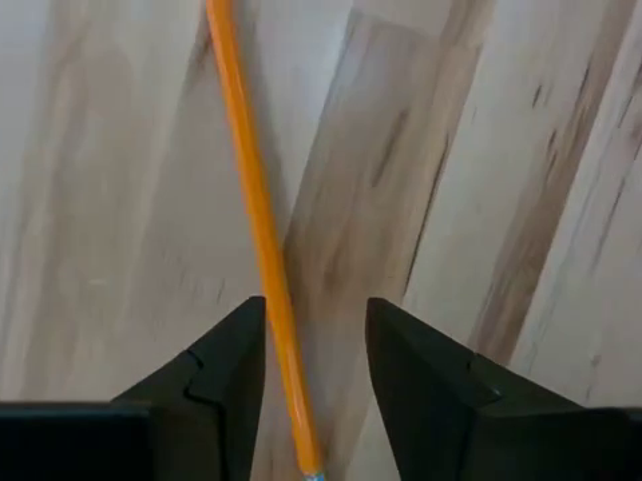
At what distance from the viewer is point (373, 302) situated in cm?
10.0

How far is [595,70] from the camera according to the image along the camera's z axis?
0.138m

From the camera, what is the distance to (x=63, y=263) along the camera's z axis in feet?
0.411

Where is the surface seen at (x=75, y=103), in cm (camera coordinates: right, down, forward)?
(-7.1, -4.0, 12.0)

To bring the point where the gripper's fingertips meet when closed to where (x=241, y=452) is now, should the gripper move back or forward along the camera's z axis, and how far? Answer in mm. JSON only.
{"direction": "back", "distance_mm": 34}

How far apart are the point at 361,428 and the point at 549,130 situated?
11.2cm

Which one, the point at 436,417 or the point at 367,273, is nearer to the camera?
the point at 436,417

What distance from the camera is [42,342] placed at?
0.128m

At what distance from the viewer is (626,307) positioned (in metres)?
0.151

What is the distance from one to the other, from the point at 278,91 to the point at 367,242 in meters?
0.053

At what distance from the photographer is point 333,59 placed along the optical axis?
0.417 feet

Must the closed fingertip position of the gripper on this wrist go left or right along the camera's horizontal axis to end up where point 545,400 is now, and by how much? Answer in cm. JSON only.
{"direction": "right", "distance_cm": 2.9}

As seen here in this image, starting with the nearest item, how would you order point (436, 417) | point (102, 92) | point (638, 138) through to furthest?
point (436, 417)
point (102, 92)
point (638, 138)

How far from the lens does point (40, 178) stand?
4.76 inches

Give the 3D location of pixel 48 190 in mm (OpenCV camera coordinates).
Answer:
(-81, -15, 122)

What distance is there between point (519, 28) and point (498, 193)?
48 mm

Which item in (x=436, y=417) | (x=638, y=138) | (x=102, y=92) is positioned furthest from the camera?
(x=638, y=138)

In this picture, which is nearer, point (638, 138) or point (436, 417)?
point (436, 417)

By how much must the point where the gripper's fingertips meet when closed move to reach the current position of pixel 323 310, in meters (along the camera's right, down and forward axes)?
(0.000, 0.002, 0.028)

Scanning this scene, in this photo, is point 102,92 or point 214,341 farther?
point 102,92

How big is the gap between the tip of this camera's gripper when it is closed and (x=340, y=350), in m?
0.035

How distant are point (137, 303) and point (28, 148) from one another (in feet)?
0.182

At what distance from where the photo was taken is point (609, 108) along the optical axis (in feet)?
0.459

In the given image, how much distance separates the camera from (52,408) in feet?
0.114

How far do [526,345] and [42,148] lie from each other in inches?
6.46

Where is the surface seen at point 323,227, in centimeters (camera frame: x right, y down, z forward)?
(0.0, -0.4, 13.4)
